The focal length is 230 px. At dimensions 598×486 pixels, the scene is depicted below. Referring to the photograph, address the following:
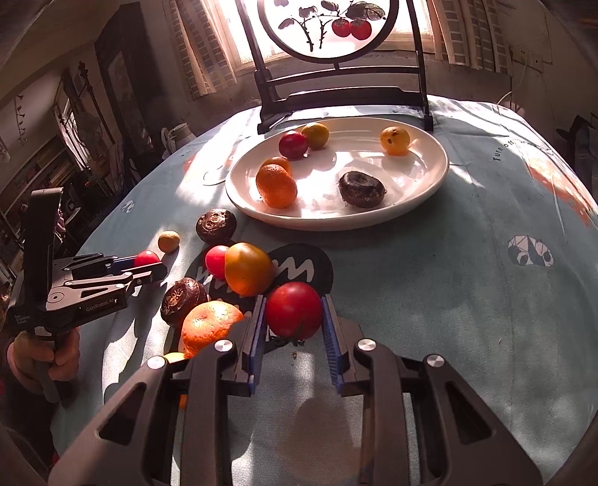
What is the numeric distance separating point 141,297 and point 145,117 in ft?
5.308

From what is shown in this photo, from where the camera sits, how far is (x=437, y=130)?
309mm

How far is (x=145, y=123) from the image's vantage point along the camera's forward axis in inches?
47.31

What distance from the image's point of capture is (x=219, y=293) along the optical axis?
0.618 feet

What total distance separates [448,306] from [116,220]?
52.8cm

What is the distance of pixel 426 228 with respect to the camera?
176 millimetres

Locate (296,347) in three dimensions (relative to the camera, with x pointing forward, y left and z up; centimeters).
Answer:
(14.0, 0.0, -6.8)

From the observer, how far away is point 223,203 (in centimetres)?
28.9

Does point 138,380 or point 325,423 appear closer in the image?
point 138,380

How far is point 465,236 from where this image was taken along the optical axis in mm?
156

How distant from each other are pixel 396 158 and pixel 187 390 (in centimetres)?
30.0

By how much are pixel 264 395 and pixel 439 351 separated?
0.111 meters

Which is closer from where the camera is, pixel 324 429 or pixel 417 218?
pixel 324 429

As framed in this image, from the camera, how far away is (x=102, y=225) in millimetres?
366

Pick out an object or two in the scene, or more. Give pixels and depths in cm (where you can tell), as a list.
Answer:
- white oval plate [422,194]: 15.5 cm
- yellow-orange fruit [247,268]: 15.9 cm
- larger red tomato [293,315]: 10.5 cm
- round painted screen [329,28]

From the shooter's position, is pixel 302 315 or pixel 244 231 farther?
pixel 244 231

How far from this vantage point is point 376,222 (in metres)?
0.164

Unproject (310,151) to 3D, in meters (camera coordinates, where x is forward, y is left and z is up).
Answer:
(0.319, -0.021, 0.135)
